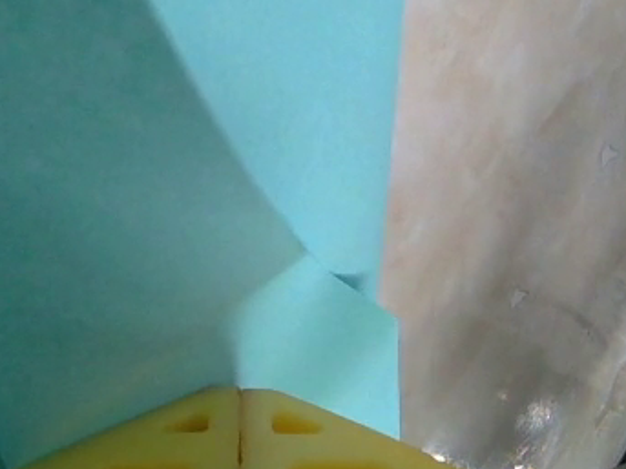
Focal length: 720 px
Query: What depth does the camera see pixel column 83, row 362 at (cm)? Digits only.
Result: 7.0
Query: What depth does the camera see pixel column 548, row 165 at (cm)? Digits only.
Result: 16.6
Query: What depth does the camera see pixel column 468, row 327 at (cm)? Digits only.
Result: 15.9
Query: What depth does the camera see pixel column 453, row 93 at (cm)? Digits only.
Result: 11.8
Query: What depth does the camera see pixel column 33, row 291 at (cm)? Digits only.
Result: 6.3
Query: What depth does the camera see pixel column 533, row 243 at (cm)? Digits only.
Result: 17.6
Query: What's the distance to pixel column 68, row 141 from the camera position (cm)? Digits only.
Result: 6.0
